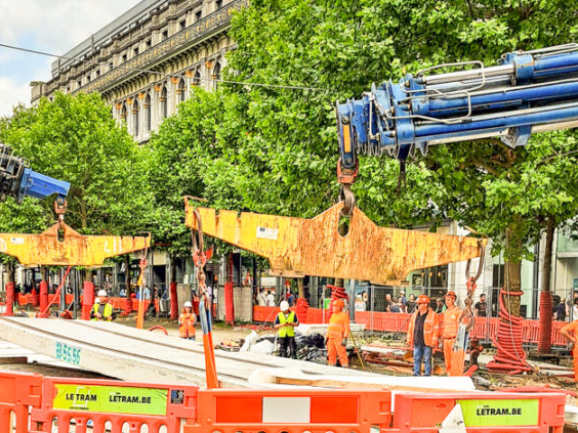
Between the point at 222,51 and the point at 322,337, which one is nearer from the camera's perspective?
the point at 322,337

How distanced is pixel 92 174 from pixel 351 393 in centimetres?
3041

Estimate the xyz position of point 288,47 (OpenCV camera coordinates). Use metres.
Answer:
(-0.04, -3.80, 17.93)

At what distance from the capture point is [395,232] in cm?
905

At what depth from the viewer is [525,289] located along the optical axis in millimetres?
29548

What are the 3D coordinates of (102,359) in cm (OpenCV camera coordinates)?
(-248, 191, 1019)

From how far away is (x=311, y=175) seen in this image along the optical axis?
16889 millimetres

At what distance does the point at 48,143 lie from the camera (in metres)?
33.8

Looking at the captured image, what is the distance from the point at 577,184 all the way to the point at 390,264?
22.9ft

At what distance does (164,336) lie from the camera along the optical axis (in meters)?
14.0

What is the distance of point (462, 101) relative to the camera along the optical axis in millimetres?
6736

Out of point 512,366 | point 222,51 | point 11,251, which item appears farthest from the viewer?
point 222,51

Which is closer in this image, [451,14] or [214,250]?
[451,14]

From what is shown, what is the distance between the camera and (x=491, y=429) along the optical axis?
208 inches

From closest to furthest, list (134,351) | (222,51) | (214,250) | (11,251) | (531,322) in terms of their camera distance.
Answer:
(134,351)
(11,251)
(531,322)
(214,250)
(222,51)

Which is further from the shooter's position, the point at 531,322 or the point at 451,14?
the point at 531,322

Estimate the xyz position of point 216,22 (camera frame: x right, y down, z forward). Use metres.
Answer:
(-4.02, -10.72, 43.48)

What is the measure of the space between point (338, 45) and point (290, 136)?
100 inches

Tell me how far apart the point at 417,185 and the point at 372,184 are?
2.75ft

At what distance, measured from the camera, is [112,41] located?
5902 cm

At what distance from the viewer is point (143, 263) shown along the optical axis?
2560cm

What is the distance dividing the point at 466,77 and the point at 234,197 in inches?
933

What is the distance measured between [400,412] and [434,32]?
11666 millimetres
